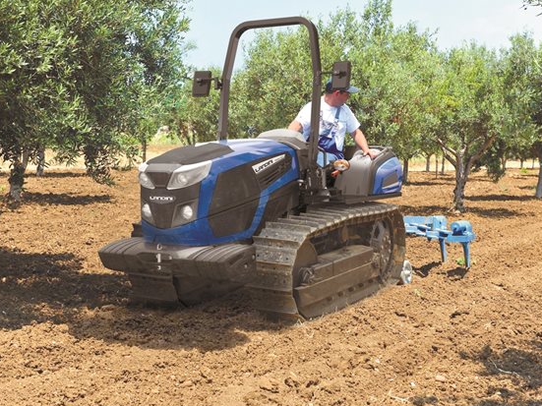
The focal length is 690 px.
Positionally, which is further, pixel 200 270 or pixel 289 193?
pixel 289 193

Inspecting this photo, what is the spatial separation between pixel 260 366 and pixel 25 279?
5.02 metres

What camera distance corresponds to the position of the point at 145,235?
744 centimetres

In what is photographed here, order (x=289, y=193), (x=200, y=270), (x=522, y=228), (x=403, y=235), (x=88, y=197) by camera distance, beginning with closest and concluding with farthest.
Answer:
(x=200, y=270), (x=289, y=193), (x=403, y=235), (x=522, y=228), (x=88, y=197)

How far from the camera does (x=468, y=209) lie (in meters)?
23.4

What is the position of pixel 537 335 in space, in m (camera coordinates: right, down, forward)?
(3.06, 1.53, 7.93)

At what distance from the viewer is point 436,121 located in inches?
819

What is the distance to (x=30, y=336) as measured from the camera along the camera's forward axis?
283 inches

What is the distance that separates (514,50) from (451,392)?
56.9 ft

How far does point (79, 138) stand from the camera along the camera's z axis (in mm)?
8069

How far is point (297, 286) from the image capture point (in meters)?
7.75

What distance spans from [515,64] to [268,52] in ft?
31.1

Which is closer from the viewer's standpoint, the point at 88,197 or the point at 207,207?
the point at 207,207

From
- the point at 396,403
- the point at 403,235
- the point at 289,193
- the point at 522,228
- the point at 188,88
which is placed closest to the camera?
the point at 396,403

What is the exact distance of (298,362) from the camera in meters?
6.65

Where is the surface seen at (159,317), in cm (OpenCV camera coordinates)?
(-128, 131, 789)

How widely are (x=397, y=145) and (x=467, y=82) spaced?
3136 millimetres

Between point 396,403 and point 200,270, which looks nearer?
point 396,403

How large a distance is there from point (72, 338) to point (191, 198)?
77.5 inches

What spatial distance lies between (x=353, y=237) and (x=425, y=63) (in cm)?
1615

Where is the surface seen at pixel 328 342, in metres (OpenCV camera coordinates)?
(0.60, 1.46, 7.18)

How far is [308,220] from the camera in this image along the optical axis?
780cm

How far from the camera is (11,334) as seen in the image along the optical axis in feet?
23.7
